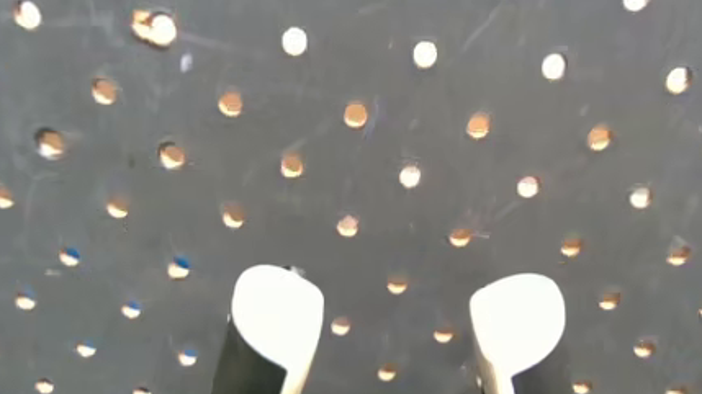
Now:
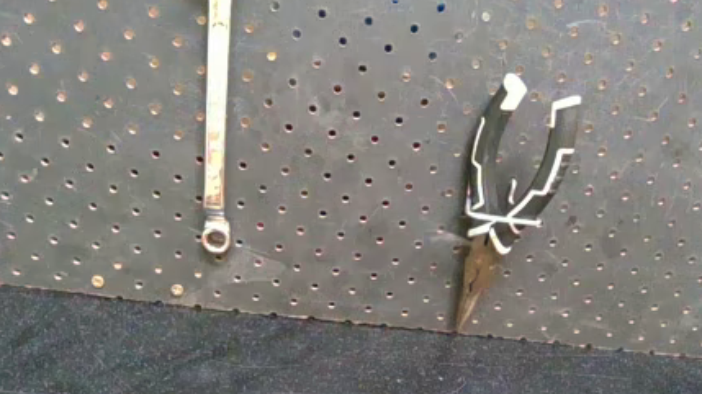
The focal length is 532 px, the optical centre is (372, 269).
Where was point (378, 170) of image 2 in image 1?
out of view
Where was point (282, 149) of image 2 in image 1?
out of view
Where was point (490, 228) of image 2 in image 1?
out of view
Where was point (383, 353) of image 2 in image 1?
out of view
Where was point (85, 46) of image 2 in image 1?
out of view
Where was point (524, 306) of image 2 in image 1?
out of view
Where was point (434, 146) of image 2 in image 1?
out of view
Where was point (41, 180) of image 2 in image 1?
out of view
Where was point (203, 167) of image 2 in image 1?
out of view
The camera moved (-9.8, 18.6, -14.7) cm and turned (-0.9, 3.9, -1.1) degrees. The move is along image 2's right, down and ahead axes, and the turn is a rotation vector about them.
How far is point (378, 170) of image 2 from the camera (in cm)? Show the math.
In image 1: out of view, so can't triangulate
Depth by eye ≈ 33.0 cm
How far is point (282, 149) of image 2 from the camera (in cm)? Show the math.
In image 1: out of view, so can't triangulate
Depth by eye ≈ 32.2 cm
